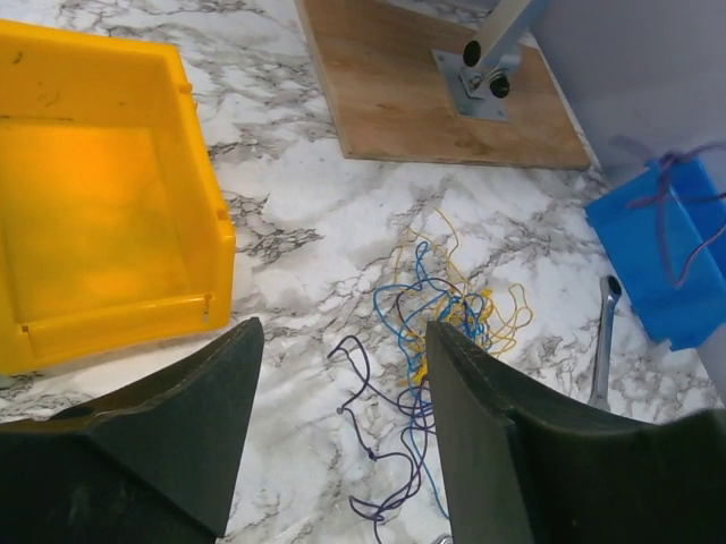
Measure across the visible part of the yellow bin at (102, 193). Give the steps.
Real size ≈ 18.5 cm
Edge pixels: (117, 39), (117, 349)
Size in pixels = 349 − 39 = 310 px
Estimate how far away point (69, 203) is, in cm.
29.0
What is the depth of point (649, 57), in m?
0.660
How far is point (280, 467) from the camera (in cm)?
30.3
